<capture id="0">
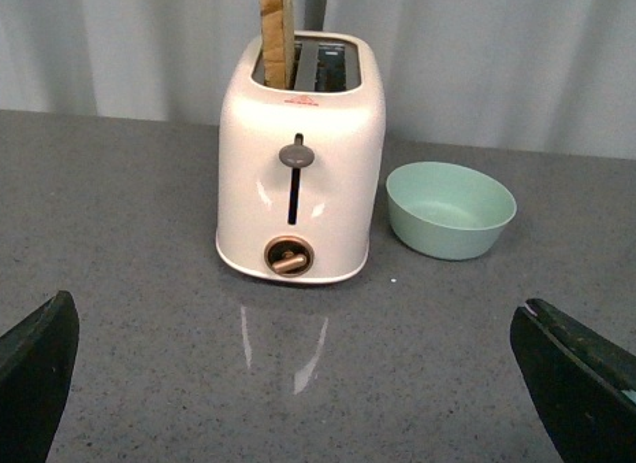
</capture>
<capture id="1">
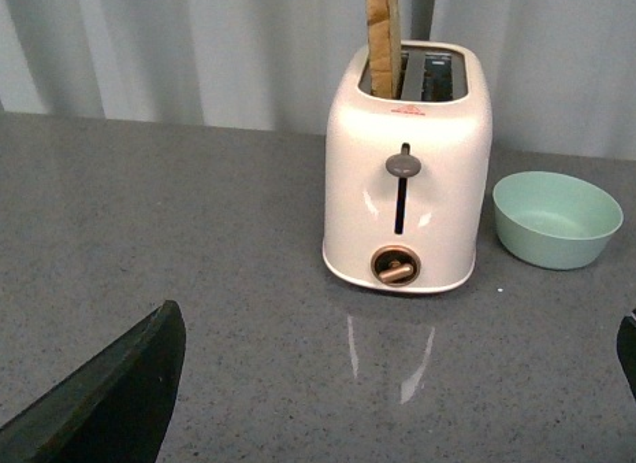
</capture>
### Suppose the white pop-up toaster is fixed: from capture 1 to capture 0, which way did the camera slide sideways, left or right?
right

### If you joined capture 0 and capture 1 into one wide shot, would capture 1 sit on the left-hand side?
yes

